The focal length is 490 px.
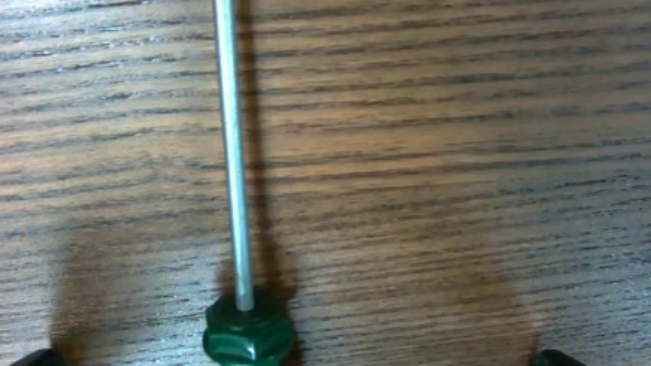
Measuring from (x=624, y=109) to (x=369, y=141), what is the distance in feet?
0.139

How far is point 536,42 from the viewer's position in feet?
0.257

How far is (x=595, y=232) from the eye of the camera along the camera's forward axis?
0.294 ft

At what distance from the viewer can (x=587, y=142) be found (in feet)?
0.276

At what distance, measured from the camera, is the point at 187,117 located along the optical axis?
0.080 m

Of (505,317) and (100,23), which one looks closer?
(100,23)

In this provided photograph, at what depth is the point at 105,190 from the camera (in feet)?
0.272

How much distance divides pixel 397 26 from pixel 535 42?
22 millimetres

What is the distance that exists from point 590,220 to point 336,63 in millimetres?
54

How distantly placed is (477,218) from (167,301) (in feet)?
0.196

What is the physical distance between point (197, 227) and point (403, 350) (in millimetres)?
48

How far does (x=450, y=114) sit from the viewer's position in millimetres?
81

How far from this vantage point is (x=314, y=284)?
0.298 feet

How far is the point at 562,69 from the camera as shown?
8.0cm

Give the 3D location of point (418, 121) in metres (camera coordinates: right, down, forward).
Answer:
(0.015, -0.010, 0.082)

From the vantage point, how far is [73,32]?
0.244 feet

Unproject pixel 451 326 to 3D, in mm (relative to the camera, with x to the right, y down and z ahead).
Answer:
(25, 28, 95)

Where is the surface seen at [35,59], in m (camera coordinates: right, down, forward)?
(-0.046, -0.020, 0.075)

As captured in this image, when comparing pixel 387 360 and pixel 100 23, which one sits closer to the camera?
pixel 100 23

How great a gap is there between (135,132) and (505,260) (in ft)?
0.230

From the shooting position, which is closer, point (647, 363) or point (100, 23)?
point (100, 23)
